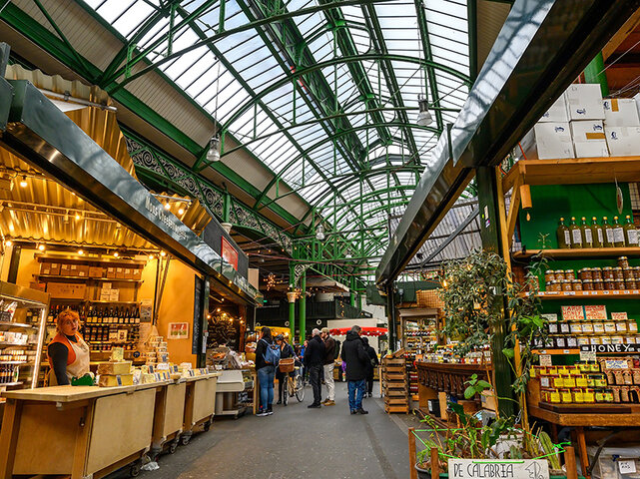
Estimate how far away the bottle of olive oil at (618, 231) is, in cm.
497.7
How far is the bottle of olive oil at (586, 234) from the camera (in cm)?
499.2
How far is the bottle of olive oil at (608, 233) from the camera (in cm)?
498.4
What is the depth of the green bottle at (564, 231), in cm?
505.9
